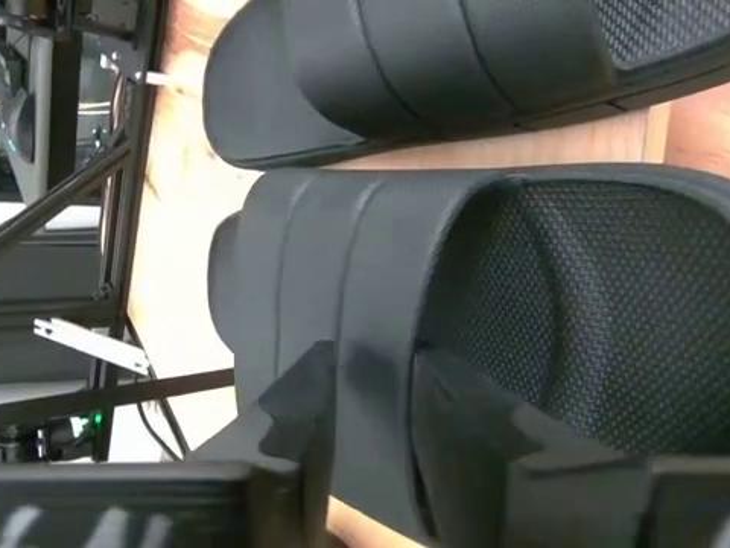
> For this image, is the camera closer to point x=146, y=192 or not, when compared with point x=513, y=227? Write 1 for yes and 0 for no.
0
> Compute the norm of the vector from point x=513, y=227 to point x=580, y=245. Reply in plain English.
The straight-line distance between point x=513, y=227 and point x=580, y=245 is 0.015 metres.
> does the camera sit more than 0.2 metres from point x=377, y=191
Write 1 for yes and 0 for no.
0
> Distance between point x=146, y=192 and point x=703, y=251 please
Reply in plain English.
A straight line from point x=146, y=192 to point x=703, y=251 would be 0.578 metres long.
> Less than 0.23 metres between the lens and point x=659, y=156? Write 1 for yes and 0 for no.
1
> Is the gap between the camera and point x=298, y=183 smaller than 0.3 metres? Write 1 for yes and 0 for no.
1
